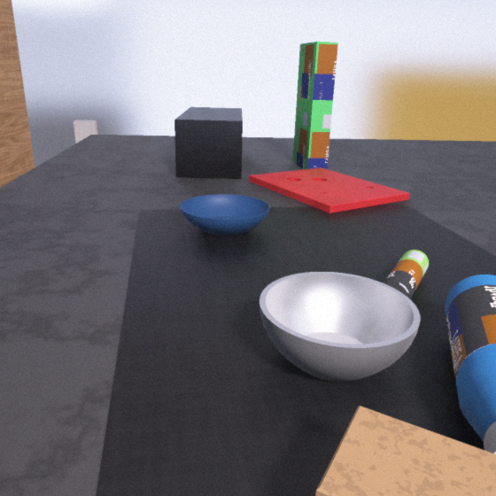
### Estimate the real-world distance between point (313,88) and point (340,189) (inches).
8 in

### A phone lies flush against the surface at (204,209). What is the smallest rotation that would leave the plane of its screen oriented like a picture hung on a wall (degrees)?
45 deg

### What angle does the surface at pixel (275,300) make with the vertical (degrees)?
16 deg

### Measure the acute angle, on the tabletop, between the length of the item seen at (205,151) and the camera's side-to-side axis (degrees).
89 deg

